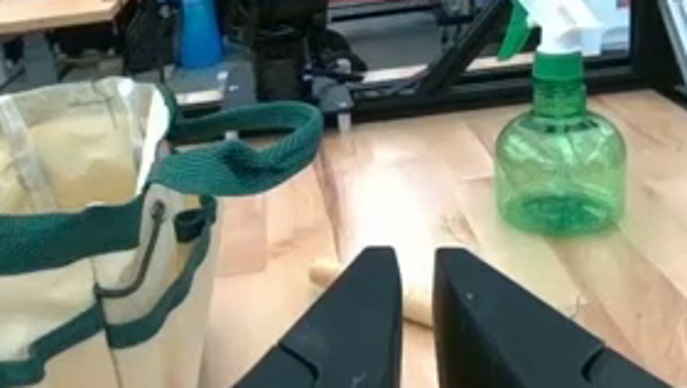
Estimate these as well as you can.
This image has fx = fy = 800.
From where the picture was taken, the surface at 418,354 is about 410 mm away.
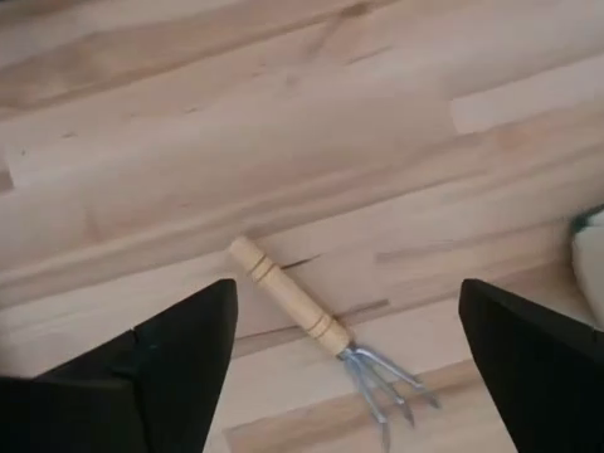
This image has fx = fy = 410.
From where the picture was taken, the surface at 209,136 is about 245 mm away.
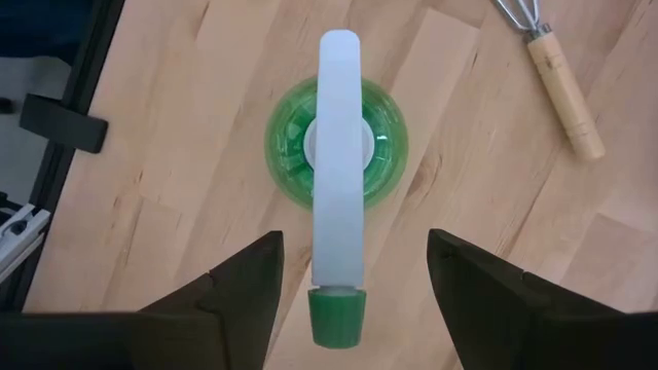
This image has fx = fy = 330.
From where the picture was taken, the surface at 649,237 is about 252 mm away.
